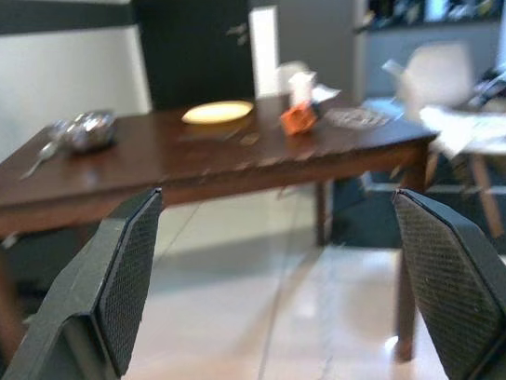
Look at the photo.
Q1. Using clock directions with 12 straight ahead, is the silver bowl at (90,132) nearer 9 o'clock or 3 o'clock for someone behind the camera facing the same way?
A1. 9 o'clock

Q2. Because of the silver bowl at (90,132), which side of the frame is the safe lane, right or left?
A2. right

